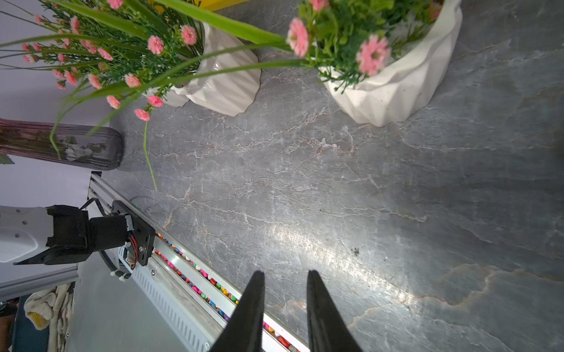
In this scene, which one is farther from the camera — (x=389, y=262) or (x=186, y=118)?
(x=186, y=118)

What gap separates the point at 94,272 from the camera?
52.8 centimetres

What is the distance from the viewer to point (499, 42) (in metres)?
0.145

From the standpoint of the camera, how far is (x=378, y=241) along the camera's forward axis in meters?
0.179

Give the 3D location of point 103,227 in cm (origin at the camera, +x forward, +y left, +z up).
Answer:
(38.0, 34.7, -10.2)

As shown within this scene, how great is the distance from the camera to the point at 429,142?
0.165 meters

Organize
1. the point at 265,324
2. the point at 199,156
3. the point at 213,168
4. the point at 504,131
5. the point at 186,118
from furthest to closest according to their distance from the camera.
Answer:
the point at 186,118, the point at 199,156, the point at 213,168, the point at 265,324, the point at 504,131

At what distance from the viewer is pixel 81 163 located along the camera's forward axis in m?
0.445

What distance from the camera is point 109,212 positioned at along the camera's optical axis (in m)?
0.501

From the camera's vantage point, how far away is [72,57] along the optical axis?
0.763ft

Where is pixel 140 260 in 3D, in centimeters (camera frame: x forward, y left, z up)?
(39.0, 28.4, -16.5)

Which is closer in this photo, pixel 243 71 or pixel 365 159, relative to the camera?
pixel 365 159

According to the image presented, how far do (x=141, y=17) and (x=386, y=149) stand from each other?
229 mm

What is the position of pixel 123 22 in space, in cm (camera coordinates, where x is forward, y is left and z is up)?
(15.9, 13.0, 11.2)

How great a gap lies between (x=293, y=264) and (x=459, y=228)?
153 mm

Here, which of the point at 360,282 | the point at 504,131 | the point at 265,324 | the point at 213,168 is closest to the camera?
the point at 504,131

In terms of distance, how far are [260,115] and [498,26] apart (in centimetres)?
22.6

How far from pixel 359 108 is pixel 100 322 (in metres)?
0.727

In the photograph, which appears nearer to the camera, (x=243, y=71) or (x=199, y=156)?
(x=243, y=71)

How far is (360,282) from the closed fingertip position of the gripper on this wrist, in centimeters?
12.4

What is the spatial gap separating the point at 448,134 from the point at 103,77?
275 mm

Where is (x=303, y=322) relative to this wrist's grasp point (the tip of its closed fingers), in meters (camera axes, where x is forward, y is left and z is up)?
(0.117, -0.021, -0.101)

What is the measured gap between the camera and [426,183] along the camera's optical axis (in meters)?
0.164

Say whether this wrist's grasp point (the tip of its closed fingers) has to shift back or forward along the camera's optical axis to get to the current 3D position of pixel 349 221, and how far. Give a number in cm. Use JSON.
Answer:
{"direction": "forward", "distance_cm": 9.9}

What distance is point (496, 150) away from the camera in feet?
0.469

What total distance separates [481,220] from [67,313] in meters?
1.025

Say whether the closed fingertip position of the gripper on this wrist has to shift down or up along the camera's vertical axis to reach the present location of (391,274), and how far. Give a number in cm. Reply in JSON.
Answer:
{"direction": "down", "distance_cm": 3.4}
